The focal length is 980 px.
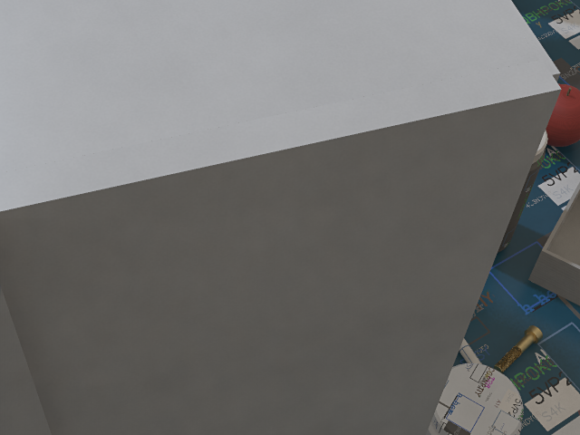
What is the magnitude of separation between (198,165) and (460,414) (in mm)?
495

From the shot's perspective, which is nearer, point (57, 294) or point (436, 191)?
point (57, 294)

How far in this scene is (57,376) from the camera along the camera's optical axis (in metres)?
0.365

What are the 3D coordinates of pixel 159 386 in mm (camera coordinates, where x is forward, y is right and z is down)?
(397, -53, 68)

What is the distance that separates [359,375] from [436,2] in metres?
0.183

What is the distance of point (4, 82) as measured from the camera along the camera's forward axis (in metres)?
0.312

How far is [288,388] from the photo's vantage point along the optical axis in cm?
43.8

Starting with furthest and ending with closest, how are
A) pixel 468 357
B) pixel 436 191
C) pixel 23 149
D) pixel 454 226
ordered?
pixel 468 357, pixel 454 226, pixel 436 191, pixel 23 149

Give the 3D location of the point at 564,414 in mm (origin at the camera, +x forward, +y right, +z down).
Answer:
(869, 243, 175)

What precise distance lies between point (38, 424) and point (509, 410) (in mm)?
455

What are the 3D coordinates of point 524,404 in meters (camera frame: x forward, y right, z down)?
(0.873, 0.209, 0.167)

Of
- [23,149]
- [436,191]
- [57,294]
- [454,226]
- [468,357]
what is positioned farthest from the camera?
[468,357]

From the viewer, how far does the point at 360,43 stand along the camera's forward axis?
1.088ft

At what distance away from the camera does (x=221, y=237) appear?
1.076 ft

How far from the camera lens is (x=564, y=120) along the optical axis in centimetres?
101.1

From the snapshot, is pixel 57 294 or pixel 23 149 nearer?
pixel 23 149

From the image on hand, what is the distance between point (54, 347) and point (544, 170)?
779 mm

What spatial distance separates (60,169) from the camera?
0.292m

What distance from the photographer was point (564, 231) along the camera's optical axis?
987 mm

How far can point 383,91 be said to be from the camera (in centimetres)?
31.9

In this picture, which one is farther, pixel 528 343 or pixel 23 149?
pixel 528 343

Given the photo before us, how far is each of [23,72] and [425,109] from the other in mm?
130

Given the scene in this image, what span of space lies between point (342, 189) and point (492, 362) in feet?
1.999
